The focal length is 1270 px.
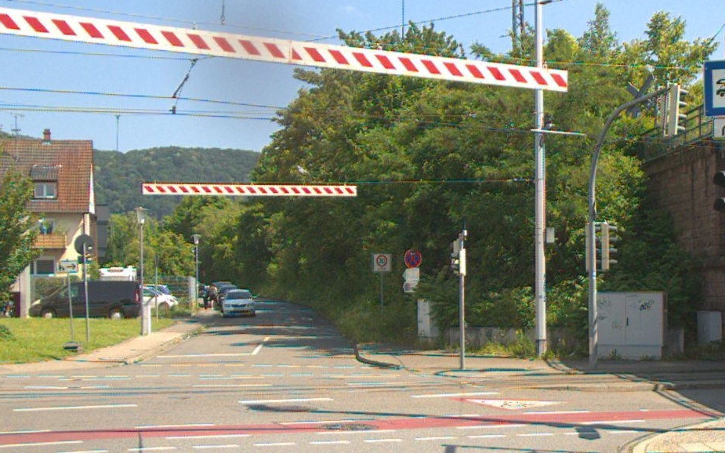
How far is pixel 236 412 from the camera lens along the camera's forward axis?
18431 millimetres

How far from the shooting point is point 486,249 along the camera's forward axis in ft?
126

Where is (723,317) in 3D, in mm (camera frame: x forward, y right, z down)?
(33371, 9703, 2305)

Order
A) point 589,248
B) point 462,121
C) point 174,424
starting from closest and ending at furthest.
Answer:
point 174,424 → point 589,248 → point 462,121

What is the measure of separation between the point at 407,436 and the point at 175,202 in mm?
18009

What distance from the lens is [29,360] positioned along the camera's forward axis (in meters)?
32.8

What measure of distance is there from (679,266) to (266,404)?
20093 mm

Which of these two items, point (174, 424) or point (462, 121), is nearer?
point (174, 424)

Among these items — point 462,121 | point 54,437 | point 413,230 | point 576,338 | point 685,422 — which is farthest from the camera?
point 413,230

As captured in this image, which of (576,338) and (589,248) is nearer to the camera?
(589,248)

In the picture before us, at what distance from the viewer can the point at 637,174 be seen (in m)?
36.9

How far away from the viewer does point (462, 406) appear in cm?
1940

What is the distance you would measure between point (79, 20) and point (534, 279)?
25.1 metres

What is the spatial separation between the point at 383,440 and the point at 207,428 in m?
2.51

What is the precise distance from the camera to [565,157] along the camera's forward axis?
120ft

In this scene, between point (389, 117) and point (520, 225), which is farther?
point (389, 117)

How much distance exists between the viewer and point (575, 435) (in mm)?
15802

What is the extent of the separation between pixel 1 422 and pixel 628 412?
9.00 meters

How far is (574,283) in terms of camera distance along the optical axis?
36.5 metres

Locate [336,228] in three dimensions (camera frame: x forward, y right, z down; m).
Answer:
(60.00, -1.19, 0.10)

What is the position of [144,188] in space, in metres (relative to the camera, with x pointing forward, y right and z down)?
(32.56, -5.43, -0.88)

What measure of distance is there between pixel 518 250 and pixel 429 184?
3.53 meters

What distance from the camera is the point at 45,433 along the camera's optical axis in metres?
15.5
